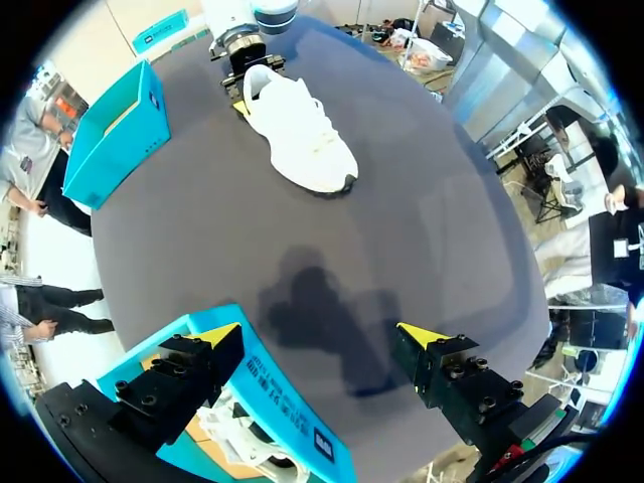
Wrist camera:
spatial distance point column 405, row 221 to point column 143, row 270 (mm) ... 504
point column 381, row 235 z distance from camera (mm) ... 340
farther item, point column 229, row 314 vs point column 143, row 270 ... point column 143, row 270
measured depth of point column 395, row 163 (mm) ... 364
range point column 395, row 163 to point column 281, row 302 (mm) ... 320
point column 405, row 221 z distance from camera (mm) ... 345
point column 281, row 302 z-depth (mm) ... 316
